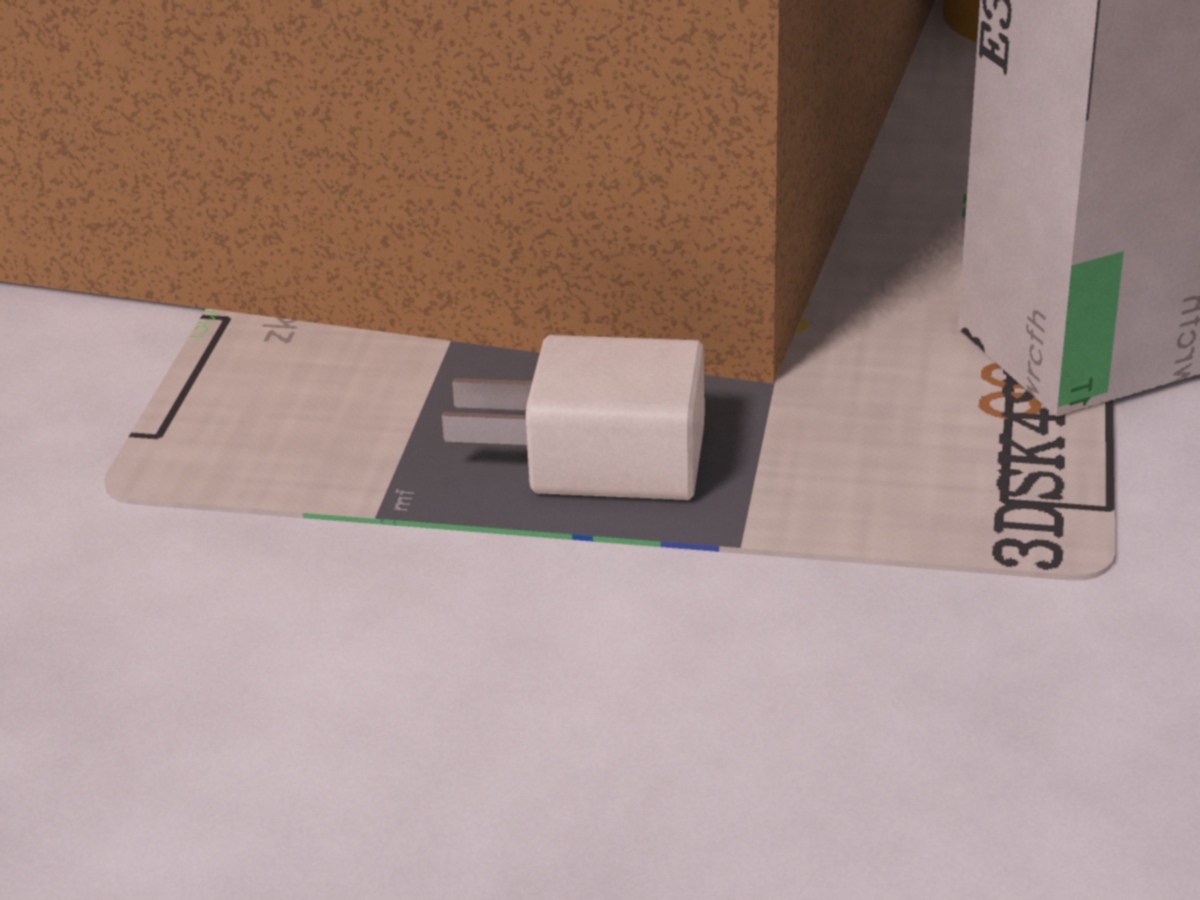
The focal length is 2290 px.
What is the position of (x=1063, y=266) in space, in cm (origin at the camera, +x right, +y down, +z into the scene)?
(9.4, -3.7, 46.7)

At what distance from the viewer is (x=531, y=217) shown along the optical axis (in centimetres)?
49.4

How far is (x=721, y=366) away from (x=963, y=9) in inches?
7.39

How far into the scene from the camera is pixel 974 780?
398 mm

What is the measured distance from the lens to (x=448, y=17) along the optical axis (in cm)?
47.2

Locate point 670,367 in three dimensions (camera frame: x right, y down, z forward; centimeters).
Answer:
(1.4, -1.7, 46.5)

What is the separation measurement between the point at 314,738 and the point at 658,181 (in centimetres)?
14.3

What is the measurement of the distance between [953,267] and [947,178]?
44 mm

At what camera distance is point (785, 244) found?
0.491 metres

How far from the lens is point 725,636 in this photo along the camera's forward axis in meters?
0.432

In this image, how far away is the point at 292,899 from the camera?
14.94 inches

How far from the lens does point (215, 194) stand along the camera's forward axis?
515 millimetres

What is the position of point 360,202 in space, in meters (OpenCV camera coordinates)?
(-0.053, -0.054, 0.505)

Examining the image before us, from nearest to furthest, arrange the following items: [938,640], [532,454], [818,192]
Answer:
[938,640], [532,454], [818,192]

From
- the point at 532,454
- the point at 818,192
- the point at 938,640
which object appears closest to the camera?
the point at 938,640

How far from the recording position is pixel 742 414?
0.491 m

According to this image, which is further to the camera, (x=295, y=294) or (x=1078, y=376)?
(x=295, y=294)

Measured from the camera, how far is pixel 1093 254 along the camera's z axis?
465 mm

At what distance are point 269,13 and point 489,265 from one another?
72mm

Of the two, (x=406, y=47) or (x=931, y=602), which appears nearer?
(x=931, y=602)

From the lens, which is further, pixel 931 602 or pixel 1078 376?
pixel 1078 376

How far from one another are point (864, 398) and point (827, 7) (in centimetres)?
8.6
